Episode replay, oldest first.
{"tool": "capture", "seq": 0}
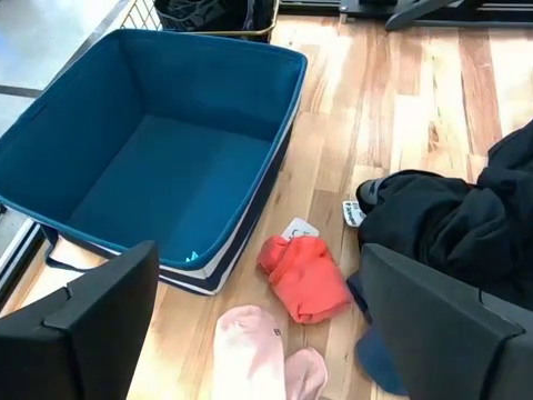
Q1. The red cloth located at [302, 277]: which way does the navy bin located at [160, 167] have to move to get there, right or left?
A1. Right.

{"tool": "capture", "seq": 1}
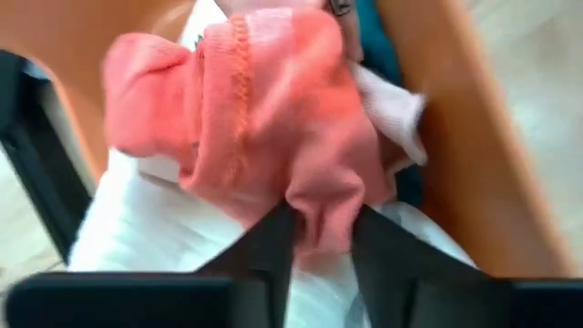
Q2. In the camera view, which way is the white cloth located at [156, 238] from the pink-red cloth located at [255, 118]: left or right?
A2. Left.

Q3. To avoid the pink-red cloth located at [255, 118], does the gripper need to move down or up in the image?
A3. Down.

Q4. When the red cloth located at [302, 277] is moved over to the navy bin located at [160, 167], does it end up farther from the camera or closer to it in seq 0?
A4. Farther.

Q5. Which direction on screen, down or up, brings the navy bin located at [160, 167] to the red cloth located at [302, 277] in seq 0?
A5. Down.

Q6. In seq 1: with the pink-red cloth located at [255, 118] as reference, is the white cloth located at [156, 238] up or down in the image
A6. Down.

